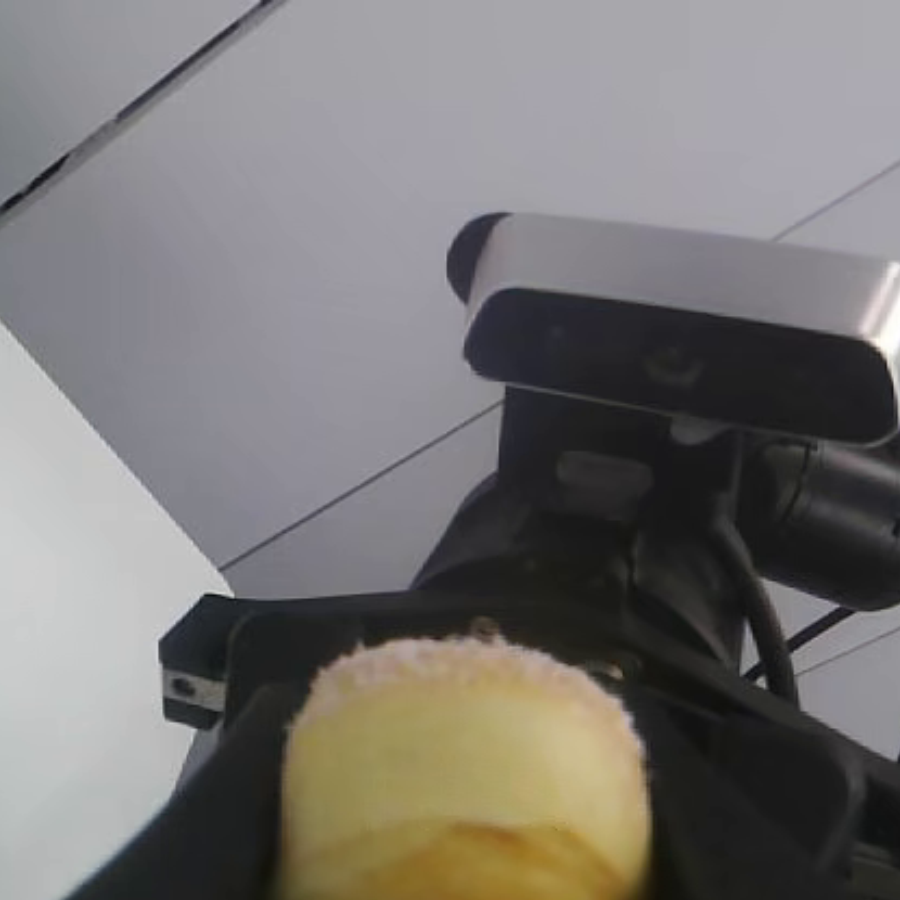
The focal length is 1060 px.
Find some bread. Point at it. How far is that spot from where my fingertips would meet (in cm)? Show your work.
Where the fingertips would meet: pixel (451, 766), depth ≈ 12.0 cm
Bread: pixel (465, 803), depth ≈ 8.0 cm
Forward = object depth − fingertip depth = 8.0 − 12.0 = -4.0 cm
Right of the fingertips ≈ 0.0 cm
Down from the fingertips ≈ -0.8 cm
Total distance = √(forward² + right² + down²) = √((-4.0)² + 0.0² + (-0.8)²) = 4.1 cm
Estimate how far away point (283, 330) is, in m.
0.85
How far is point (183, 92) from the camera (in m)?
0.76
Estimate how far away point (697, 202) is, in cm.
80.1
